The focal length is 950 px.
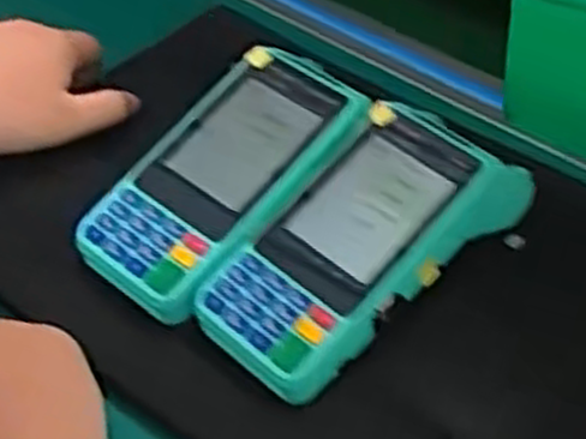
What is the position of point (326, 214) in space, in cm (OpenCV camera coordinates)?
(1.6, -0.3, 46.2)

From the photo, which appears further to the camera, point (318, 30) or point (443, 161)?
point (318, 30)

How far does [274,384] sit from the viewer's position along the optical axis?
0.432 metres

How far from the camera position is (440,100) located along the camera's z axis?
1.942 feet

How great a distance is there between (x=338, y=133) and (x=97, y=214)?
4.89 inches

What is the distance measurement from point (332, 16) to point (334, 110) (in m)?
0.191

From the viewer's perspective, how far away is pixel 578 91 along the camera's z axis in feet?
1.725

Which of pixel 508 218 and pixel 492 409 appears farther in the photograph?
pixel 508 218

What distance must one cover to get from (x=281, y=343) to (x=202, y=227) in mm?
75

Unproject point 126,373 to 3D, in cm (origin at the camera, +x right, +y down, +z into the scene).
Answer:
(-7.5, 7.0, 45.7)

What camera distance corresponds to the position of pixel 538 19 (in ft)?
1.683

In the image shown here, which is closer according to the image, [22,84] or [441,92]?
[22,84]

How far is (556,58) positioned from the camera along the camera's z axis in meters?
0.522

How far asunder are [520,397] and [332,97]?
0.590ft

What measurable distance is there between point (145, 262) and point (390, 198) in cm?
12.0

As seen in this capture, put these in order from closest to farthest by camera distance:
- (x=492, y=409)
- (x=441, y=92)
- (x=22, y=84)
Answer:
1. (x=492, y=409)
2. (x=22, y=84)
3. (x=441, y=92)

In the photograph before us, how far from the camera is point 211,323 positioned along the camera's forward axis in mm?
452

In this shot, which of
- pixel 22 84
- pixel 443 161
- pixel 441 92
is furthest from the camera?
pixel 441 92

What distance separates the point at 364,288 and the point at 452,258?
5.3 cm

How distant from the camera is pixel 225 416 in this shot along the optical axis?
1.429 feet

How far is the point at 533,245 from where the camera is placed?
1.620 ft

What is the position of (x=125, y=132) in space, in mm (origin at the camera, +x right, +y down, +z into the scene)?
(-98, -53, 590)

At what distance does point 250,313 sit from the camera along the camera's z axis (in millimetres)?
443
